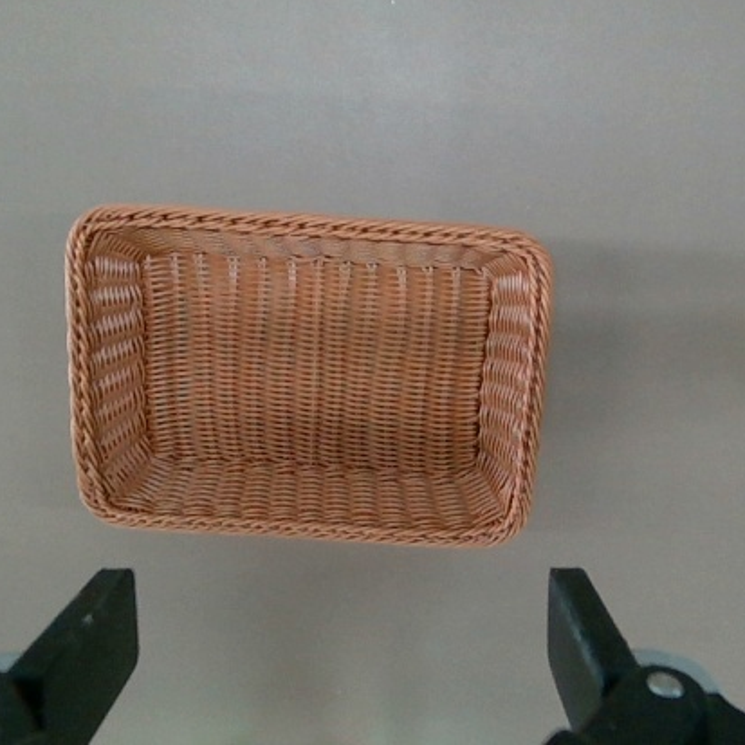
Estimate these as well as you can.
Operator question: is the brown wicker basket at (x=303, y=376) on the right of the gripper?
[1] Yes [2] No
2
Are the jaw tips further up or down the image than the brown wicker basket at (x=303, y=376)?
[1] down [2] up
1
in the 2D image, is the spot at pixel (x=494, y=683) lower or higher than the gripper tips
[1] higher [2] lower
2
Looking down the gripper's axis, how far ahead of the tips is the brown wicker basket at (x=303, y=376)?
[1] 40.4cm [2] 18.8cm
1
